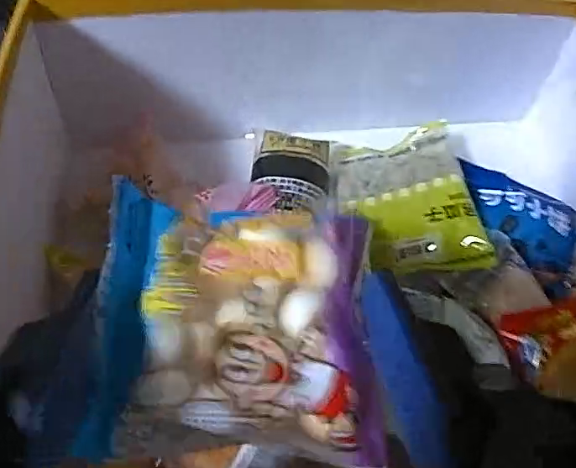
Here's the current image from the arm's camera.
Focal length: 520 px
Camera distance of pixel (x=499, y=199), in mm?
approx. 282 mm
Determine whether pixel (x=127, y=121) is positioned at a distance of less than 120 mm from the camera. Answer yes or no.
no
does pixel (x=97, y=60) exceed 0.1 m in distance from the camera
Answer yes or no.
yes
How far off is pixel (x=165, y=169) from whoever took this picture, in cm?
approx. 26.1 cm
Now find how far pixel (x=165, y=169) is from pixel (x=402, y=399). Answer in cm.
approx. 20.1 cm
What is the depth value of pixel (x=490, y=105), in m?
approx. 0.327 m
